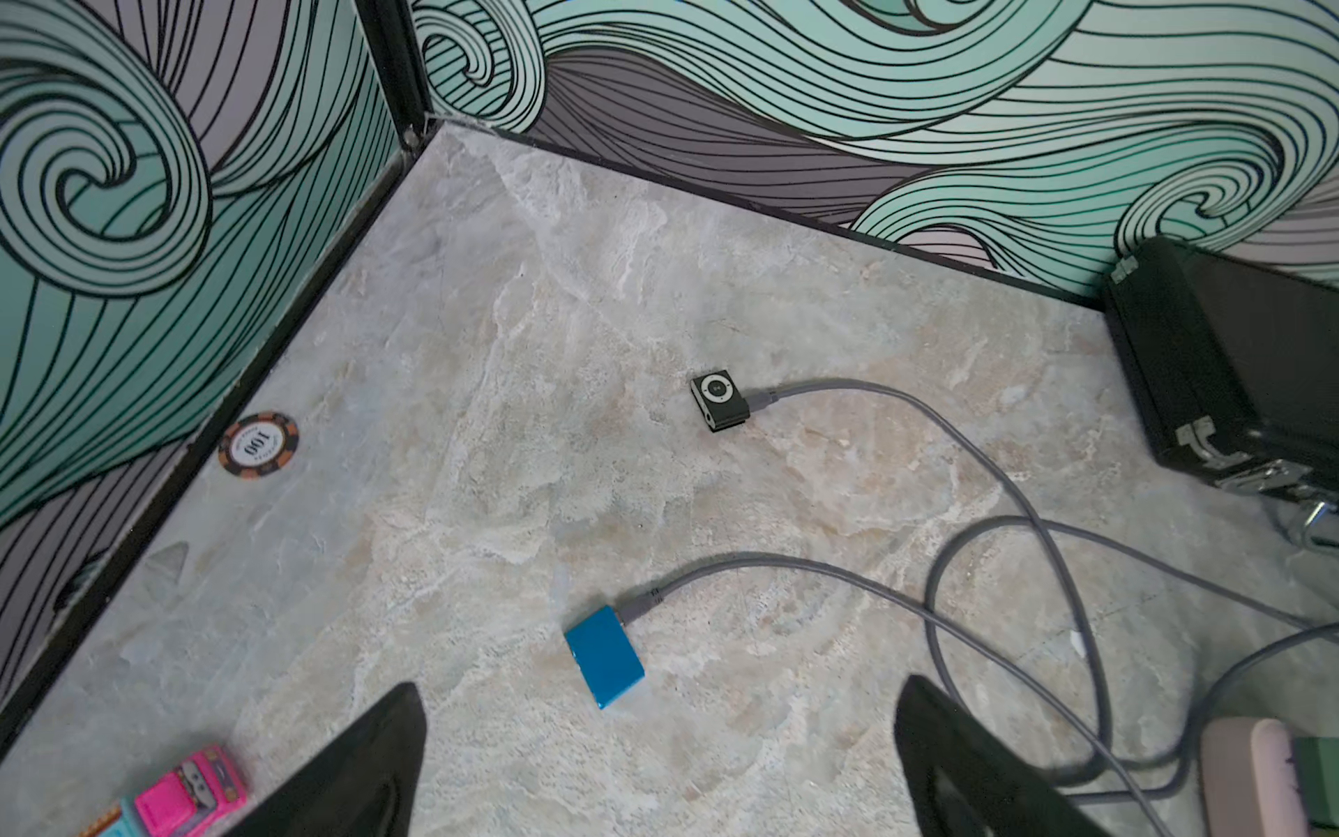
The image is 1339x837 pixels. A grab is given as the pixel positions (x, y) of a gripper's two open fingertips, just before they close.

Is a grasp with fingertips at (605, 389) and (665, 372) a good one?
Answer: No

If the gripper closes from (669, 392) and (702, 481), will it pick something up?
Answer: No

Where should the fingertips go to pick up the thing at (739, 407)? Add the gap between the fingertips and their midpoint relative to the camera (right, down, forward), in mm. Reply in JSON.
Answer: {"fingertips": [[686, 414], [747, 394]], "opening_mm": 51, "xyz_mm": [42, -16, 343]}

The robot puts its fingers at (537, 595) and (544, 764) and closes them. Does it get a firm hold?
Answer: No

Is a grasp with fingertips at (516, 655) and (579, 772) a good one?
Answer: No

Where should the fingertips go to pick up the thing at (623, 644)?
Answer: [[653, 563], [684, 611]]

